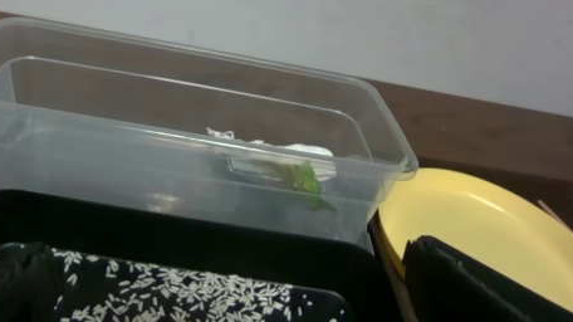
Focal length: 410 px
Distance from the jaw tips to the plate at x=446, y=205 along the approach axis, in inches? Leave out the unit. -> 9.3
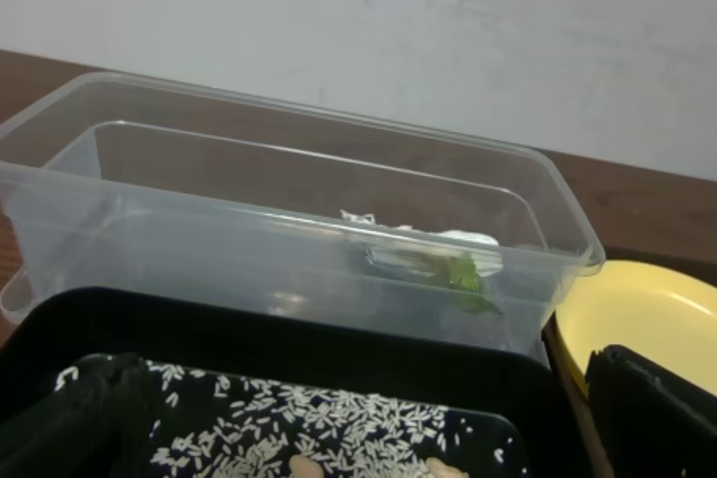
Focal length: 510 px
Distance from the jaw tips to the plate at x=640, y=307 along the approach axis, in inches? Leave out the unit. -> 9.3
